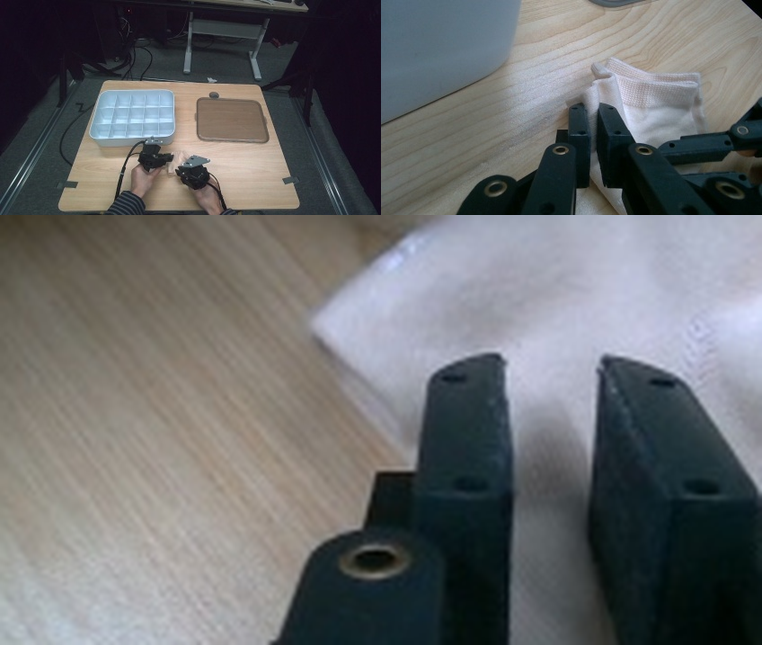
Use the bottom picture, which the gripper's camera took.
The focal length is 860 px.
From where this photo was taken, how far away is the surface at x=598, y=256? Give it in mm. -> roughly 101 mm
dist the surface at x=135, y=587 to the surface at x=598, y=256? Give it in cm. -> roughly 7.7 cm
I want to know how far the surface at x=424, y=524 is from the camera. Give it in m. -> roughly 0.072 m
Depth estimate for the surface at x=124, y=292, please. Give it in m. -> roughly 0.149 m
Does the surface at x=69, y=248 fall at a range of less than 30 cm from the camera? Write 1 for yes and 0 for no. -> 1
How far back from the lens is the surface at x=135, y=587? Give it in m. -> roughly 0.124 m
